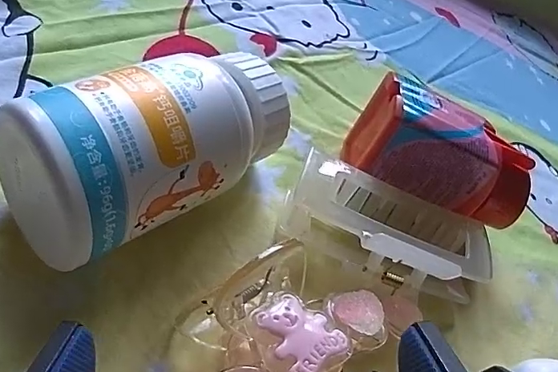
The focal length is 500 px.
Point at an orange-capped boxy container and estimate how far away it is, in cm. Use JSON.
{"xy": [411, 139], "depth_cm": 18.1}
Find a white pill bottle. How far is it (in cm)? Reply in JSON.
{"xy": [99, 160], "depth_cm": 12.0}
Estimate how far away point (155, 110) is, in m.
0.134
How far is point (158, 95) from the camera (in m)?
0.137
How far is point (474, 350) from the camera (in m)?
0.183
